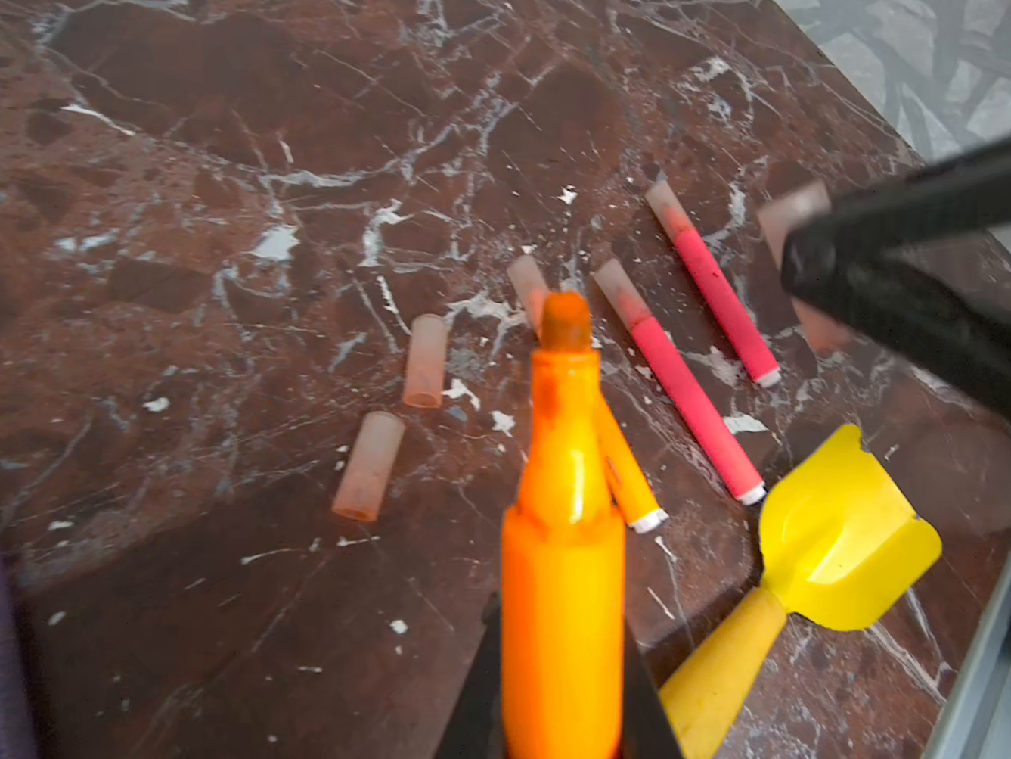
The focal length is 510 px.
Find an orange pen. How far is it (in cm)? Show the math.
Location: (562, 537)
Edge pixels: (502, 550), (624, 550)
Apparent span = 624 − 502 = 122 px
Actual span ≈ 1.4 cm
Distance = focal length × actual span / apparent span = 510 × 1.4 / 122 = 5.9 cm
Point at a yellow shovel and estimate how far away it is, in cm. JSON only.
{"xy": [850, 547], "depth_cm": 25.1}
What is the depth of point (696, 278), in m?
0.305
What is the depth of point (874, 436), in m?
0.306
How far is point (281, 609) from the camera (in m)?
0.170
